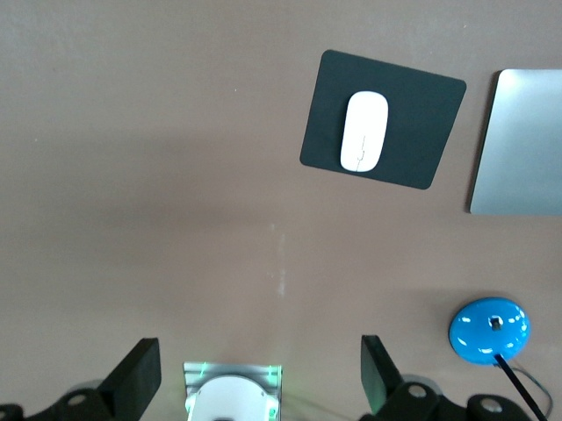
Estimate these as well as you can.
Prompt: How much more must the gripper move forward for its fingers to be level with the white mouse located at <367, 107>?
Response: 12 inches

Prompt: teleop check: sideways distance from claw to the white mouse located at <367, 107>?
Response: right: 5 inches

Prompt: From the hand camera, give the white mouse located at <367, 107>'s vertical offset from the gripper centerline.
Response: up: 7 inches

